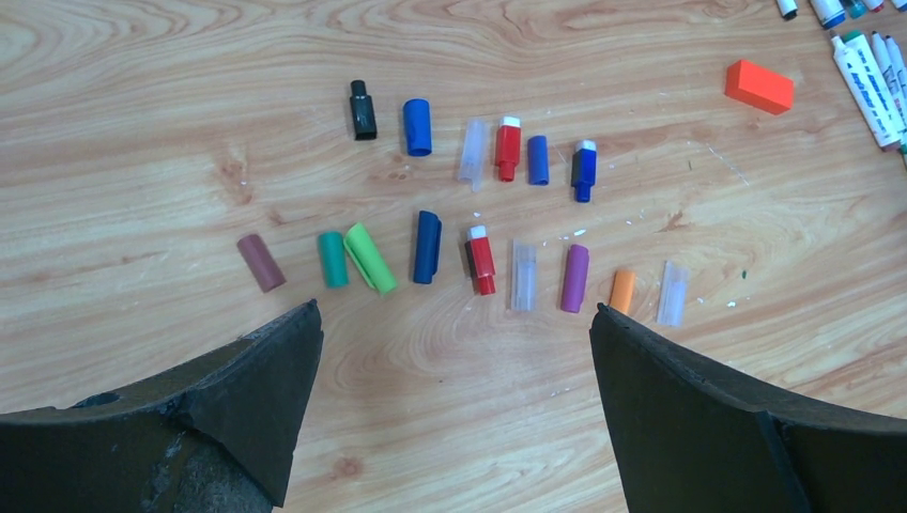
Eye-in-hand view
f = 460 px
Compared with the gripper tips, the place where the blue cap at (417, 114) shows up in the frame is higher.
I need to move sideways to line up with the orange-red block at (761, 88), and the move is 225 mm to the right.
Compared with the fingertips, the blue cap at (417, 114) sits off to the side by 25 mm to the left.
